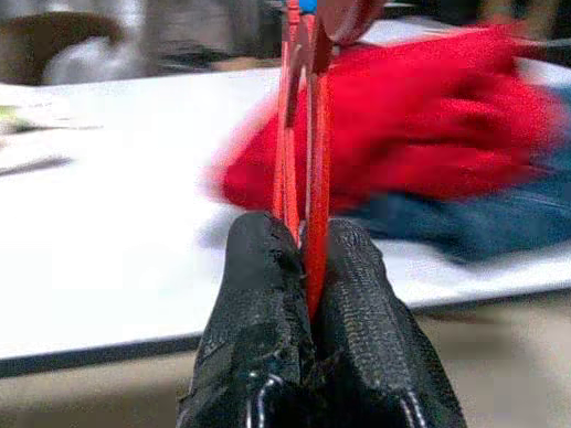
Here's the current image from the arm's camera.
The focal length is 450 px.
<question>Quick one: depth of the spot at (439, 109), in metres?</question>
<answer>0.331 metres</answer>
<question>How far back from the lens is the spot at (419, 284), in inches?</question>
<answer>11.6 inches</answer>
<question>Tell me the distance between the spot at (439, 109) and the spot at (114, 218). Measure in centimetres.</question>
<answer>27.6 centimetres</answer>
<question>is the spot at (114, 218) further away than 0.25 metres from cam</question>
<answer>yes</answer>
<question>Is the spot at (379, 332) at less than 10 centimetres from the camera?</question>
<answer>yes</answer>
